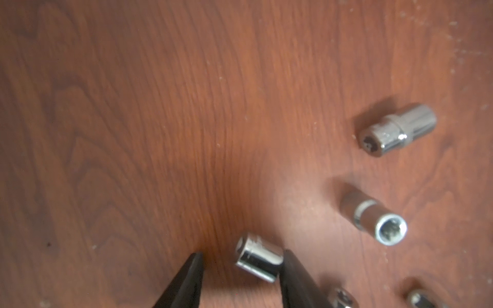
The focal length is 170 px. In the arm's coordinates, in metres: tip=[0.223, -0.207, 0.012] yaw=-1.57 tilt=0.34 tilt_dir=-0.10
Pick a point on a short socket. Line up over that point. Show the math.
Short socket: pixel (260, 257)
Where the gripper would land: (243, 254)
Offset right in the image ≈ 0.008 m
Offset up in the image ≈ 0.004 m
Image right, in the arm's axes = (cos(yaw), sin(yaw)) = (cos(-1.57), sin(-1.57)) = (0.001, -1.000)
Image up, in the arm's axes = (-sin(yaw), cos(yaw)) = (1.000, 0.001)
Move = offset right · image right + offset up · image up = 0.008 · (0.001, -1.000) + 0.004 · (1.000, 0.001) = (0.004, -0.008) m
Target = tip + move = (0.223, -0.207) + (0.004, -0.008) = (0.227, -0.215) m
Distance to move = √(0.004² + (-0.008)²) = 0.009 m
Lined up already (within 0.02 m)? 0.009 < 0.02, so yes
